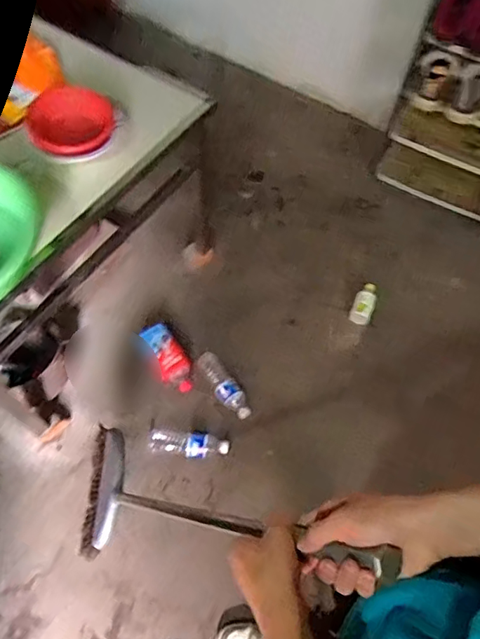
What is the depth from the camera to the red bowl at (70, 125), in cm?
105.1
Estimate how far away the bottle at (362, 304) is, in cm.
161.2
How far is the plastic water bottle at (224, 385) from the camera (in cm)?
146.8
